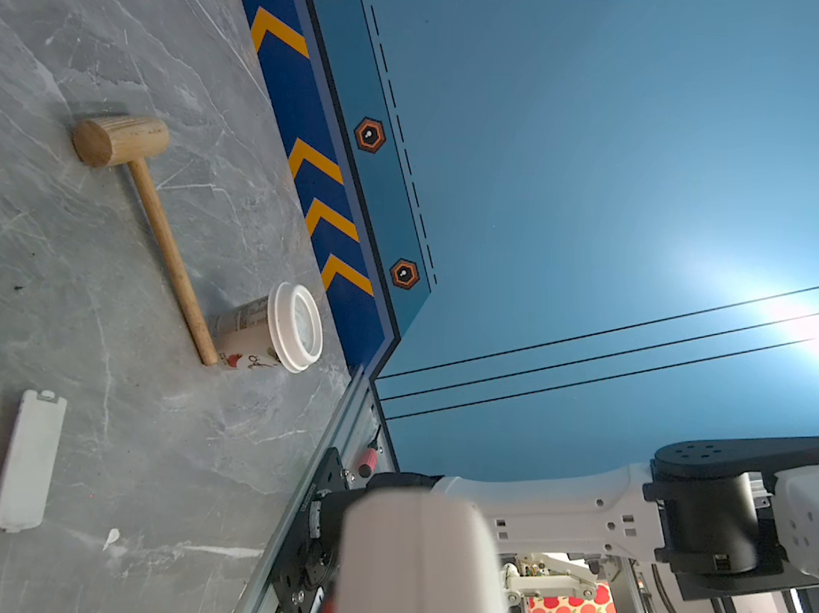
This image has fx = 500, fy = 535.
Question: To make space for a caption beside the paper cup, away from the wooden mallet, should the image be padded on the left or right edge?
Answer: right

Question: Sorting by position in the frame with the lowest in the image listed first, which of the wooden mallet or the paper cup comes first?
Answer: the paper cup

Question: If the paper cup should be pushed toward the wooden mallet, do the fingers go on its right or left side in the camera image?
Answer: right

